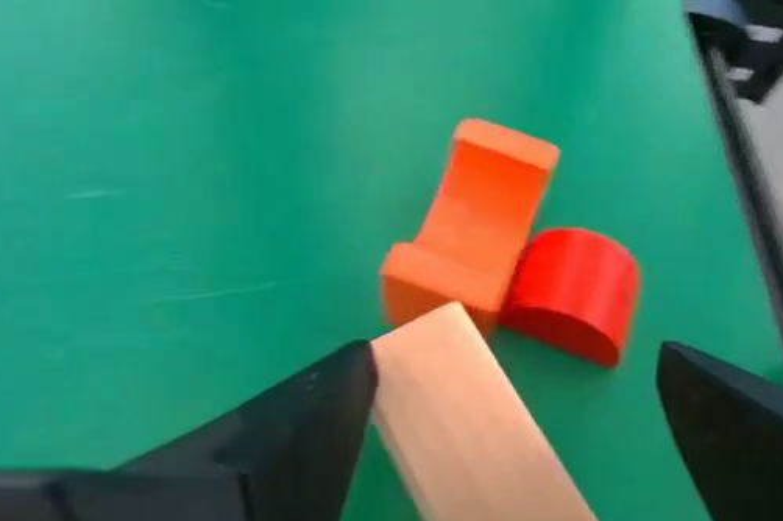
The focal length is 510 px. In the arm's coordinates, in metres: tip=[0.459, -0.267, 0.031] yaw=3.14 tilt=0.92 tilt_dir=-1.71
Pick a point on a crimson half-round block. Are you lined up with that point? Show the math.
Crimson half-round block: pixel (576, 281)
Where the gripper would land if it went straight down: (495, 403)
Error right in the picture: about 0.016 m
Error up in the picture: about 0.024 m
Picture right, in the arm's axes = (cos(yaw), sin(yaw)) = (cos(3.14), sin(3.14)) = (-1.000, 0.002)
Picture up, in the arm's axes = (-sin(yaw), cos(yaw)) = (-0.002, -1.000)
Move = error right * picture right + error up * picture up = 0.016 * (-1.000, 0.002) + 0.024 * (-0.002, -1.000) = (-0.016, -0.024) m
Goal = tip + move = (0.459, -0.267) + (-0.016, -0.024) = (0.443, -0.291) m
Length of the move = sqrt((-0.016)^2 + (-0.024)^2) = 0.029 m
Lined up (within 0.02 m)? 0.029 >= 0.02, so no
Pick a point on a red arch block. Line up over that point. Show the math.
Red arch block: pixel (443, 267)
Where the gripper would land if it went straight down: (495, 403)
Error right in the picture: about -0.017 m
Error up in the picture: about 0.021 m
Picture right, in the arm's axes = (cos(yaw), sin(yaw)) = (cos(3.14), sin(3.14)) = (-1.000, 0.002)
Picture up, in the arm's axes = (-sin(yaw), cos(yaw)) = (-0.002, -1.000)
Move = error right * picture right + error up * picture up = -0.017 * (-1.000, 0.002) + 0.021 * (-0.002, -1.000) = (0.017, -0.021) m
Goal = tip + move = (0.459, -0.267) + (0.017, -0.021) = (0.476, -0.288) m
Length of the move = sqrt(0.017^2 + (-0.021)^2) = 0.027 m
Lined up already (within 0.02 m)? 0.027 >= 0.02, so no
